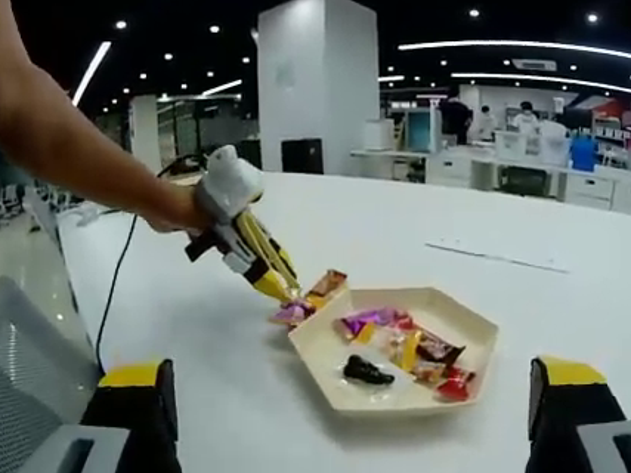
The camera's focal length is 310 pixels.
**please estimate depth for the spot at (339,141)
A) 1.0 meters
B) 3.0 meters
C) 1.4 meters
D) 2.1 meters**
B)

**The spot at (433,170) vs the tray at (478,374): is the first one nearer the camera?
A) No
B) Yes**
A)

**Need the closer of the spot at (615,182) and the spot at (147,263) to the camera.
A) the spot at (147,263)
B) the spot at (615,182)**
A)

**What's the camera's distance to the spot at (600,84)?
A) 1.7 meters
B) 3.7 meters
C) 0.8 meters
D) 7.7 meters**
B)

